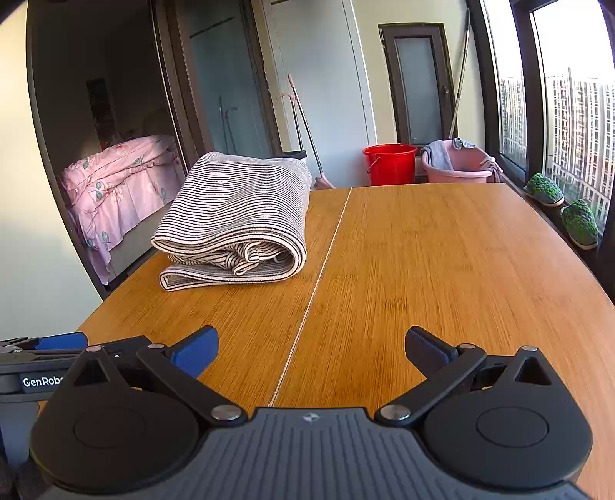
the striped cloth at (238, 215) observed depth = 0.9 ft
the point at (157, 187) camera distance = 5.2 ft
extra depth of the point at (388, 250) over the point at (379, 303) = 0.2 ft
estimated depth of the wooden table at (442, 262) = 0.8 ft
